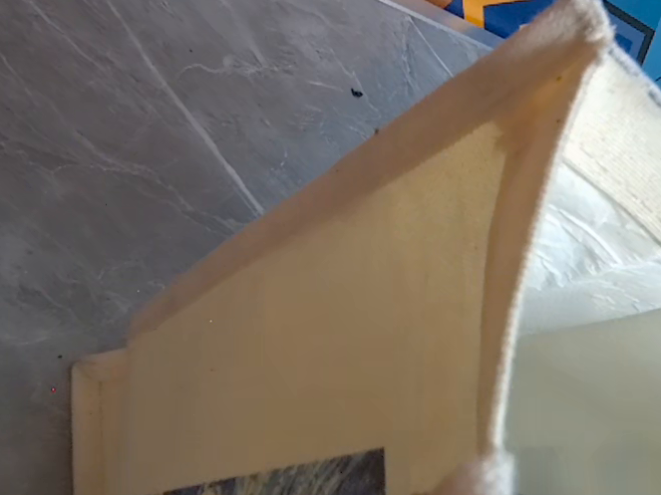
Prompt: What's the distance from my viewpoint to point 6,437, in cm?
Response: approx. 31.6 centimeters

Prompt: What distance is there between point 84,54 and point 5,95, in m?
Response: approx. 0.046 meters

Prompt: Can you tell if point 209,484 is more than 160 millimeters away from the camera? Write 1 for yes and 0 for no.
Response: 1

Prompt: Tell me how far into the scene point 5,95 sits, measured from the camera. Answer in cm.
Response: approx. 35.6 centimeters

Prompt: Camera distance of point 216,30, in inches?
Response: approx. 17.1 inches

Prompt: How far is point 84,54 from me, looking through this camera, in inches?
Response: approx. 15.1 inches

